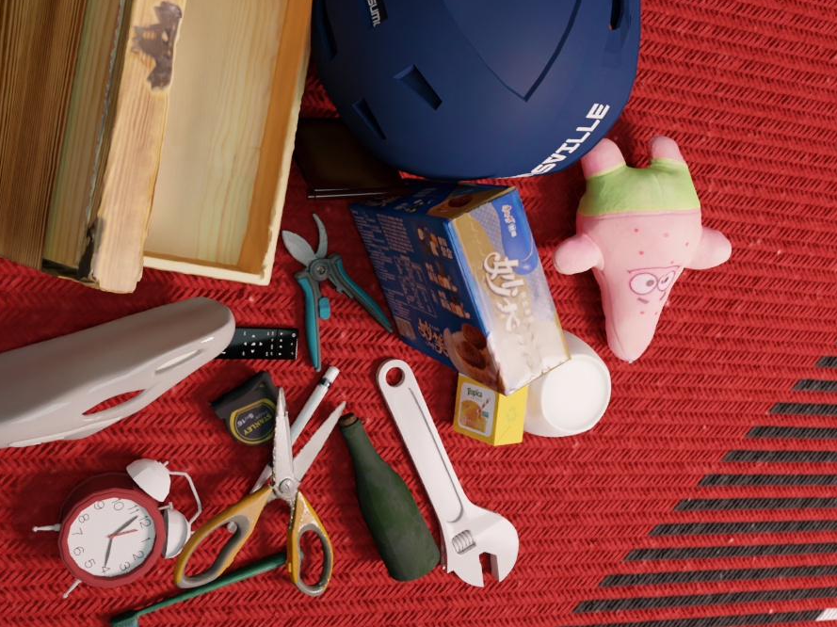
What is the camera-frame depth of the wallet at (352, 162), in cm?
76.4
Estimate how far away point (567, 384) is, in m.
0.85
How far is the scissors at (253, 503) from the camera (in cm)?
80.0
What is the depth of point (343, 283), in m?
0.82
